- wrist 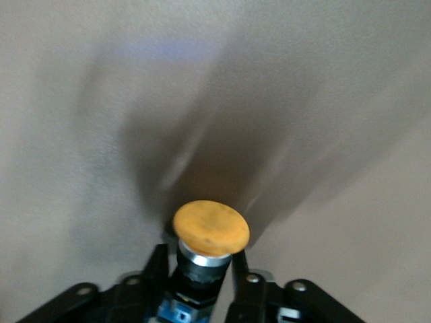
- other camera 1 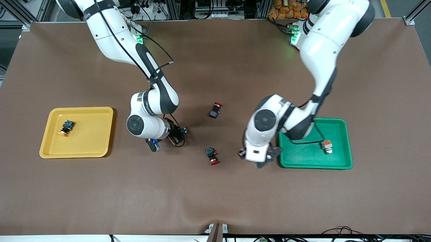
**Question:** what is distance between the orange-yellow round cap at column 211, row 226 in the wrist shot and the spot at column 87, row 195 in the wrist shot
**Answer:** 7.0 centimeters

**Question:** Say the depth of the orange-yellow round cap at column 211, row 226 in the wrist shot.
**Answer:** 12.6 centimeters

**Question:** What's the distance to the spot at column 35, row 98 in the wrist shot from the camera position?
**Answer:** 11.7 centimeters

